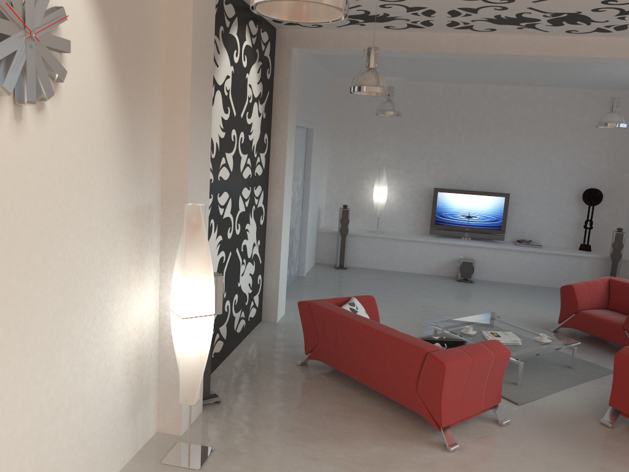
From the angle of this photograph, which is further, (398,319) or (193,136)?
(398,319)

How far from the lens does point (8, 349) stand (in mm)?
2485

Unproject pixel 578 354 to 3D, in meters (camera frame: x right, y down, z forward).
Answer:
(3.09, 1.38, 6.37)

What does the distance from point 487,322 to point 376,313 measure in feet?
5.13

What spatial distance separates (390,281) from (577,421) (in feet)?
15.6

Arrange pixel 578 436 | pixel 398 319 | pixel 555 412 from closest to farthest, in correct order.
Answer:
pixel 578 436, pixel 555 412, pixel 398 319

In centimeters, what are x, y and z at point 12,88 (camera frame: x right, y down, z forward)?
(-126, -61, 227)

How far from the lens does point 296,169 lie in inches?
332

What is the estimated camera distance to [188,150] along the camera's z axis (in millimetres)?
3737

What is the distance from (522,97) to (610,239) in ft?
10.0

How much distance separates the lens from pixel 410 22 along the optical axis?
5541mm

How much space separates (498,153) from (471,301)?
320 centimetres

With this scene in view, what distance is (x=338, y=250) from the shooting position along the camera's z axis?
9956mm

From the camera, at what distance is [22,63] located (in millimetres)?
2310

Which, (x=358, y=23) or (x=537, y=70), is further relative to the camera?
(x=537, y=70)

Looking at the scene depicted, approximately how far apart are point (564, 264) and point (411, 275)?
265 centimetres

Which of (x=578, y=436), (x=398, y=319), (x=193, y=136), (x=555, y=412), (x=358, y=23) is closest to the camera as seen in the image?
(x=193, y=136)

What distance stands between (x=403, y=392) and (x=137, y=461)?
2.07 metres

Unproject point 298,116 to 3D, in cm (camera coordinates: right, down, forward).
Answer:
(-22, -171, 780)

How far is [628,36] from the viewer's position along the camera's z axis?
18.2 feet

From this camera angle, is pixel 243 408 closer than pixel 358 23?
Yes

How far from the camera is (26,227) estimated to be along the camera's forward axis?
2.52m

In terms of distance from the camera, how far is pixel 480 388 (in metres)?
4.42
